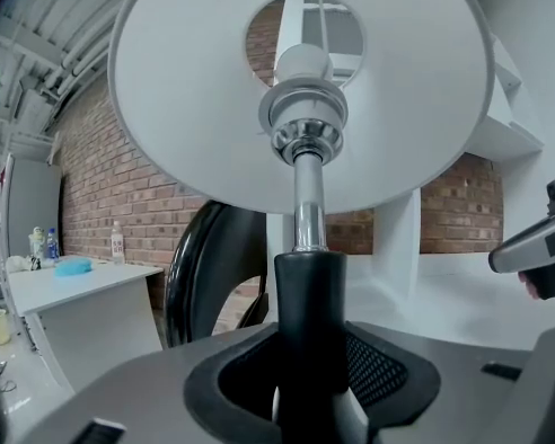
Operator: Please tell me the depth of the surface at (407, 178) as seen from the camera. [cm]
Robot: 11.7 centimetres
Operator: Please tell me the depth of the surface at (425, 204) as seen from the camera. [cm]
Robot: 50.7 centimetres
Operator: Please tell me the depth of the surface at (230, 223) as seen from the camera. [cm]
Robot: 20.0 centimetres
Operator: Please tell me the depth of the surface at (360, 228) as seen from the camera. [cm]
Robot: 55.7 centimetres
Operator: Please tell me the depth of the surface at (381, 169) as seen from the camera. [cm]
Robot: 12.6 centimetres
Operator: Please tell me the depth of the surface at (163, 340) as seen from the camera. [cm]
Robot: 65.8 centimetres
